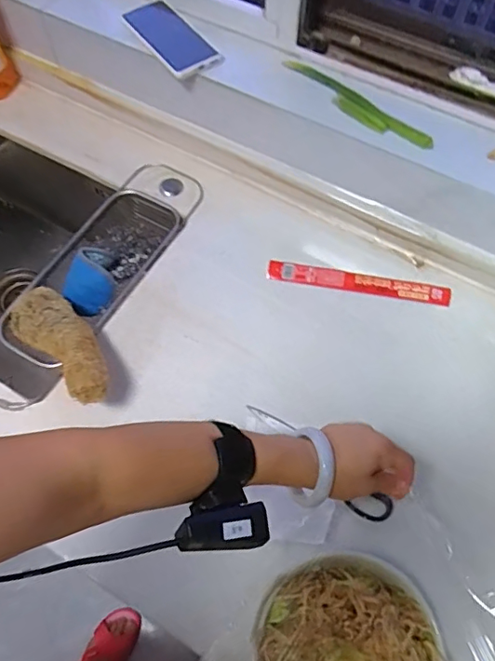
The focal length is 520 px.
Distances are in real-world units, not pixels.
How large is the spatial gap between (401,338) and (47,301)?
46.6cm

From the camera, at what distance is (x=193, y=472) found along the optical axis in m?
0.38

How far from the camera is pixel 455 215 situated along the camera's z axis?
68.5 cm

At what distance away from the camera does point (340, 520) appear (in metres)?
0.62

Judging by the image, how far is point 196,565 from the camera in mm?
1228

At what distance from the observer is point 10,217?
1.03m

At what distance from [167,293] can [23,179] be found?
493 millimetres

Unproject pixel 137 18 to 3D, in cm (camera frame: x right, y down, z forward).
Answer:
(-16.3, -46.2, 77.4)

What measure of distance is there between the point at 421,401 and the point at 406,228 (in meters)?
0.24

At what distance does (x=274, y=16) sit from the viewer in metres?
0.72

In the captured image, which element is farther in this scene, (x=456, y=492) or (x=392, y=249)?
(x=392, y=249)

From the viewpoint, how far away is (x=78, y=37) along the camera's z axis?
79.2cm

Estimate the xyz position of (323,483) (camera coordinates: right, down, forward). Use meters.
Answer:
(0.067, 0.136, 0.464)

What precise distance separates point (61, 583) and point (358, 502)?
0.94 m

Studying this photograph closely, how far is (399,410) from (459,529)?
0.509 feet

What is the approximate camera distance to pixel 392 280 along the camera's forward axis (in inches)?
28.49

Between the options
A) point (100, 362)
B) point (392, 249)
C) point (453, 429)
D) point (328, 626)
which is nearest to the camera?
point (328, 626)

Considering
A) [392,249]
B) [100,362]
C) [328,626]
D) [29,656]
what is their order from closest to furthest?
[328,626]
[100,362]
[392,249]
[29,656]

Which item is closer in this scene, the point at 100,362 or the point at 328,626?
the point at 328,626

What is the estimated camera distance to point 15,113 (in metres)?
0.86

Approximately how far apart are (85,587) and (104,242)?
2.911ft

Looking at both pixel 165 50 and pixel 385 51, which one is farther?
pixel 165 50

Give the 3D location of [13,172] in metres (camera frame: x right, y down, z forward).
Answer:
(-0.449, -0.302, 1.002)
